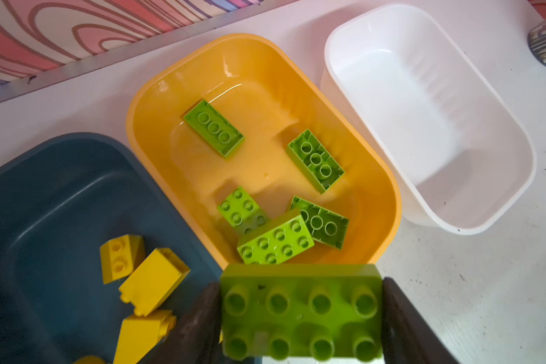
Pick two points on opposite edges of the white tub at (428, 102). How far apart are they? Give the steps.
Physical size: about 24.9 cm
Edge pixels: (362, 15), (496, 221)
Apparent size = sqrt((496 - 362)^2 + (221 - 15)^2) = 246 px
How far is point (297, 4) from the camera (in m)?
0.355
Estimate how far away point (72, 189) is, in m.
0.223
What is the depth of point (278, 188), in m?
0.267
